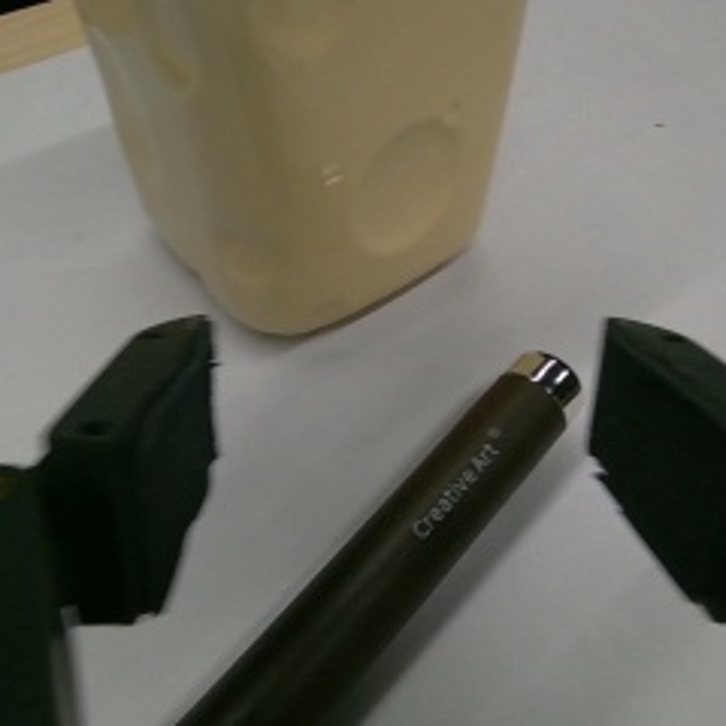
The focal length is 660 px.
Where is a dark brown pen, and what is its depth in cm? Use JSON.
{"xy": [400, 536], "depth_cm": 12.5}
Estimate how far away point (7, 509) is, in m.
0.068
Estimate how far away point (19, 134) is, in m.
0.234
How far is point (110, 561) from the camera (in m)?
0.072
